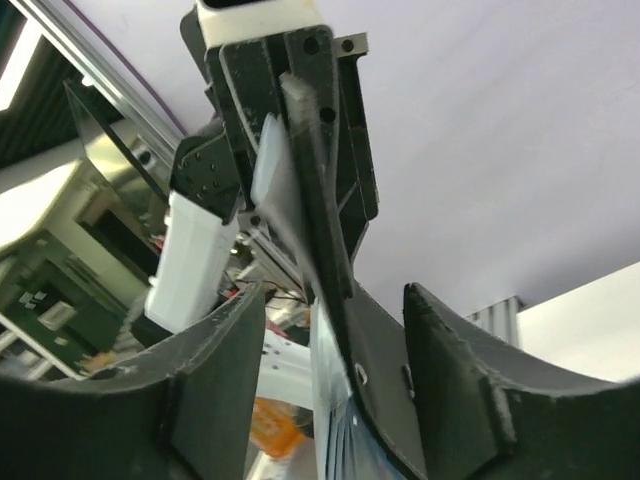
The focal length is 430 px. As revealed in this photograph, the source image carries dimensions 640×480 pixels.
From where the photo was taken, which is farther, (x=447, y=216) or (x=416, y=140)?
(x=447, y=216)

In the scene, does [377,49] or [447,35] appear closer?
[447,35]

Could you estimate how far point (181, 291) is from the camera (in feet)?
1.330

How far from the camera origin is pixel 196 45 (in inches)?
11.29

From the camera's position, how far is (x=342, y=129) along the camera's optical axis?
0.217m

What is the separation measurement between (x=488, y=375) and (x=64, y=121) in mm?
4817

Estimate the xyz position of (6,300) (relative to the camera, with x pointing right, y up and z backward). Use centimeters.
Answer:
(-299.8, -58.0, -423.1)

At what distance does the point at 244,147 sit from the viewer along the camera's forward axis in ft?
0.723

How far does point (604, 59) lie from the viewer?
0.495 meters

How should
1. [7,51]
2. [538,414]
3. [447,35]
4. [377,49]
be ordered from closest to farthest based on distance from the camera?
[538,414]
[447,35]
[377,49]
[7,51]

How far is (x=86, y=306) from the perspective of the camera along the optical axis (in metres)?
4.567

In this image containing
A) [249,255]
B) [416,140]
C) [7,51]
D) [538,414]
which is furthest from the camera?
[7,51]

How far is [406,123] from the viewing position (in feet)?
1.999

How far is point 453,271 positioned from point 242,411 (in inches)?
25.46

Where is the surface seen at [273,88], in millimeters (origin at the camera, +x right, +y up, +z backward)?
(-21, 68, -195)

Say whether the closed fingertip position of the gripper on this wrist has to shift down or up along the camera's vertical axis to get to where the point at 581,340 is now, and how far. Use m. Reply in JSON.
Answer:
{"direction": "down", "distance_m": 0.111}

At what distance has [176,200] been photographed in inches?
13.85

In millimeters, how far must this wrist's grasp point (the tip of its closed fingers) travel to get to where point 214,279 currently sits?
275

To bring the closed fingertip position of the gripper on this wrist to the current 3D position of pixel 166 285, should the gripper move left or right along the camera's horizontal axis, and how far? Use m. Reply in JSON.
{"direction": "left", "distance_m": 0.147}

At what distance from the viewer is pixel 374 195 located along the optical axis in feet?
0.757

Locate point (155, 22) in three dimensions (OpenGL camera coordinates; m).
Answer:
(-0.247, 0.328, -0.658)

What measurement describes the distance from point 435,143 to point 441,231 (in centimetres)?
14.6

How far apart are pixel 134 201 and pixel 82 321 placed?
4.431 metres

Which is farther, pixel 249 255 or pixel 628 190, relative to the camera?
pixel 249 255

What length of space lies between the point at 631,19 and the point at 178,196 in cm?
52.3

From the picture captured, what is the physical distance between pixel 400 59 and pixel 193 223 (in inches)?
14.58

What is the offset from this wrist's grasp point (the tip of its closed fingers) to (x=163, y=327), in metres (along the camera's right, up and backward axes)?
(-0.157, -0.068, -0.279)
